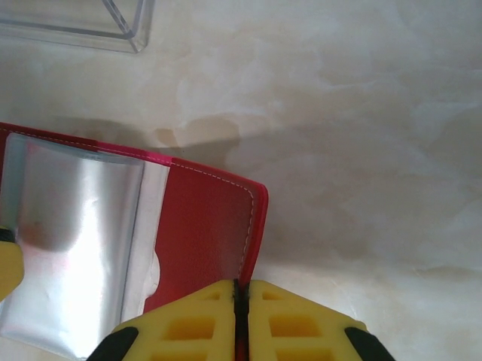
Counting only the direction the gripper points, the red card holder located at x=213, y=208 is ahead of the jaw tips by 3.9 centimetres.
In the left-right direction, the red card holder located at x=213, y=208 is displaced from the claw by 1.2 centimetres to the left.
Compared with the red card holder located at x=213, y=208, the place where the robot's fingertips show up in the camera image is lower.
